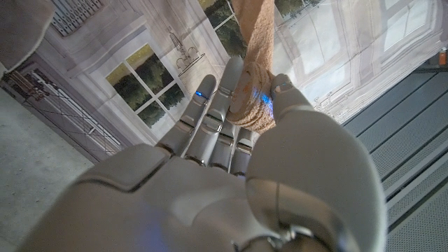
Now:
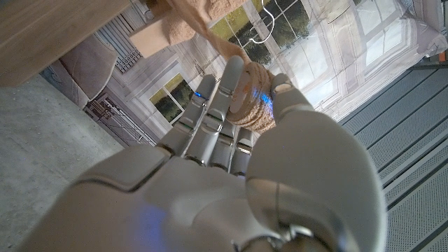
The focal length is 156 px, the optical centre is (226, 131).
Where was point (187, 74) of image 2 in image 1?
[158, 46]
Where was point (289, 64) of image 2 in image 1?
[294, 40]
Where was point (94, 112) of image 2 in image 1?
[16, 89]
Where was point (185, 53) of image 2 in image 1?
[155, 16]
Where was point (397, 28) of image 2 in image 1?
[423, 5]
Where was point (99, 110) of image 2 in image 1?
[23, 86]
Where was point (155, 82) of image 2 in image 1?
[113, 53]
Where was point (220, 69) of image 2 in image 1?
[204, 42]
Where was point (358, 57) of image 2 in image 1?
[376, 38]
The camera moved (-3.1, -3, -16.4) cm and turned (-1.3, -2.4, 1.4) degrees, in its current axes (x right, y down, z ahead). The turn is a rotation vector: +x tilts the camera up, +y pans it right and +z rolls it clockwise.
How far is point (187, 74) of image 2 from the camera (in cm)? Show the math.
In image 1: (158, 46)
Lens distortion: small, but non-square pixels can throw off triangulation
Depth by eye ≈ 65.0 cm
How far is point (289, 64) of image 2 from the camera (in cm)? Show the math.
In image 1: (294, 40)
Lens distortion: small, but non-square pixels can throw off triangulation
Depth by eye ≈ 64.4 cm
